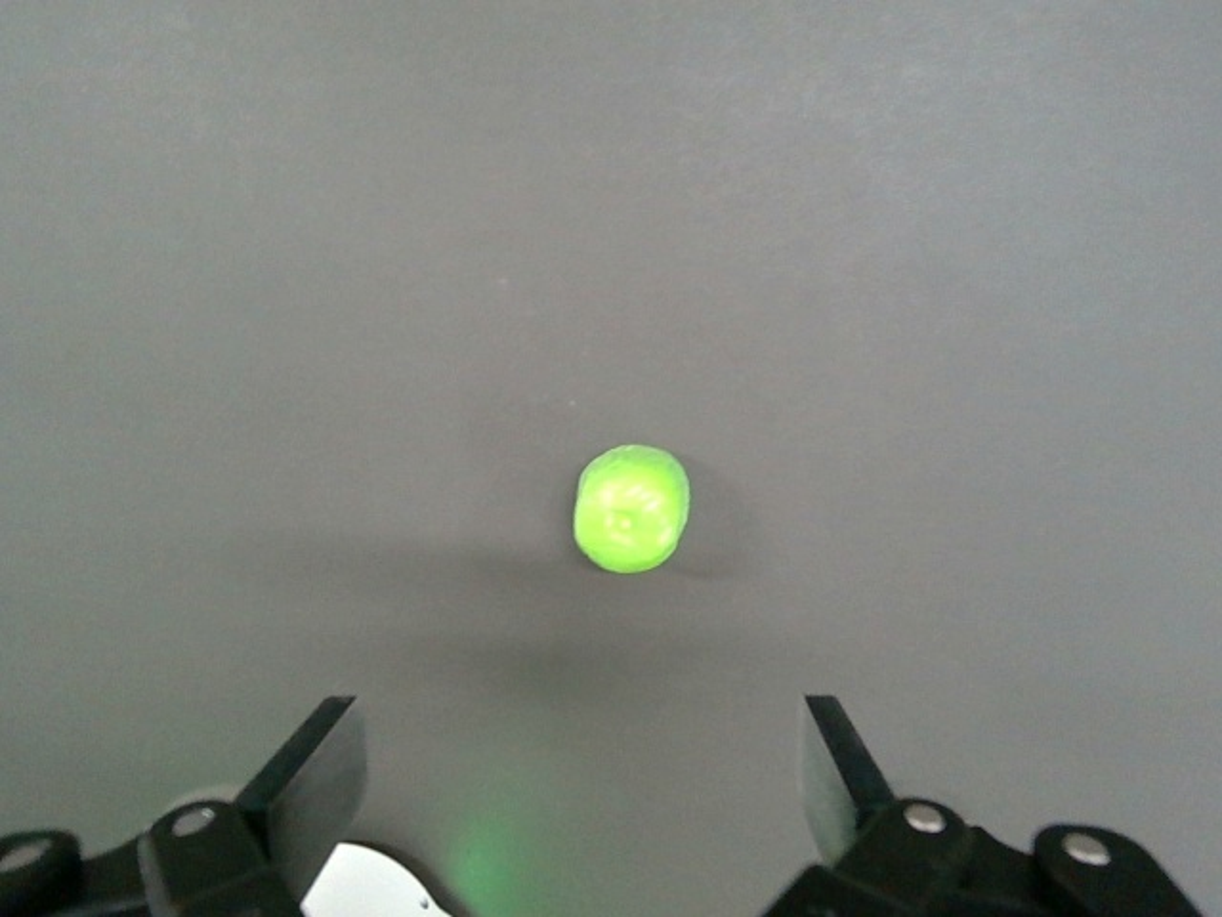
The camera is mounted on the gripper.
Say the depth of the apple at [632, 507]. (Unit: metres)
Depth: 0.411 m.
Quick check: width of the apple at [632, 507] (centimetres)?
Around 6.7 cm, I'd say.
